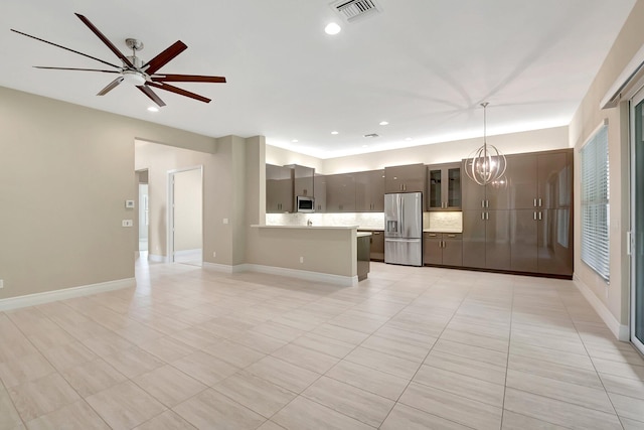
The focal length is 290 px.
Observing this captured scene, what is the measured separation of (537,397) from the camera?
1.97 meters

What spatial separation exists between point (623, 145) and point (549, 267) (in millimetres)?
3476

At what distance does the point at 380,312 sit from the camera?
3.70m

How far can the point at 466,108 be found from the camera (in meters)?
4.79

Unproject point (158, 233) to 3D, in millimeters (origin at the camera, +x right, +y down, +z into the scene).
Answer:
(-4489, 497, 7879)

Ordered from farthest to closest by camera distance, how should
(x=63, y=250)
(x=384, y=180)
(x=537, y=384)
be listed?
(x=384, y=180), (x=63, y=250), (x=537, y=384)

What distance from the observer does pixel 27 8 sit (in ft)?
7.84

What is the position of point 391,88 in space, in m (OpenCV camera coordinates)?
(0.97, -1.76, 3.99)

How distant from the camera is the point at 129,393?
204cm

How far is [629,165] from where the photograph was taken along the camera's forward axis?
2.77 metres

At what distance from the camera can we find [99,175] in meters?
4.77

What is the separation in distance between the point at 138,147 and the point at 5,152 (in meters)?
4.65

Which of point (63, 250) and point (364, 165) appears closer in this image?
point (63, 250)

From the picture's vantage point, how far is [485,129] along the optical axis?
239 inches

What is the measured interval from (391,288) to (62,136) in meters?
5.72

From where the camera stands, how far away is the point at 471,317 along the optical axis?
3.50m

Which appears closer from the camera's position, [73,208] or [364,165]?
[73,208]

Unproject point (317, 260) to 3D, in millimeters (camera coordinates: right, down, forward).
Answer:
(-88, 878, 5566)

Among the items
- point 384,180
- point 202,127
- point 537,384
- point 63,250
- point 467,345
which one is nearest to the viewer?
point 537,384

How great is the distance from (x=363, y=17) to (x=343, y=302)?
3409mm

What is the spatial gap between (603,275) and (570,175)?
266cm

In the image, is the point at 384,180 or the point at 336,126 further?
the point at 384,180

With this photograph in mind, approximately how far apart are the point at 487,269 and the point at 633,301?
11.4 feet
